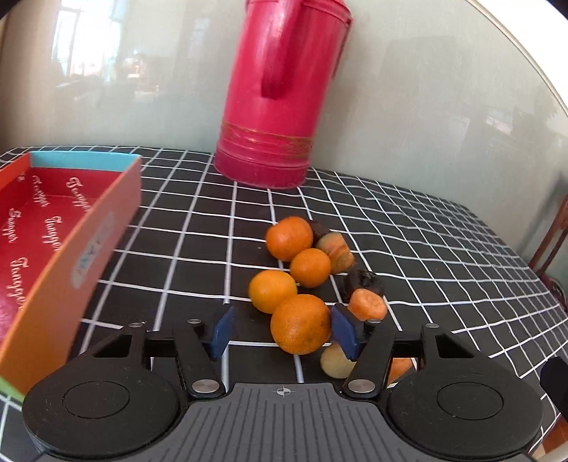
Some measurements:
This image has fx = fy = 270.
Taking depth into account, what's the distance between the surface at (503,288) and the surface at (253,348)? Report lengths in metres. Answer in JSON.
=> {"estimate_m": 0.363}
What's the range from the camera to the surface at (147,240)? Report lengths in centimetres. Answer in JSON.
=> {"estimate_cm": 21.2}
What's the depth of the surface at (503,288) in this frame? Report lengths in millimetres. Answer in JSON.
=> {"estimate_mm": 285}
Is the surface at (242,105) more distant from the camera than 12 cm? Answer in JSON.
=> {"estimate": true}
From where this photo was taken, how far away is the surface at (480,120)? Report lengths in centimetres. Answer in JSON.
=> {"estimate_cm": 45.6}
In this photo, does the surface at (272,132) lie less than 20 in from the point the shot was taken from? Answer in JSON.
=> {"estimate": true}
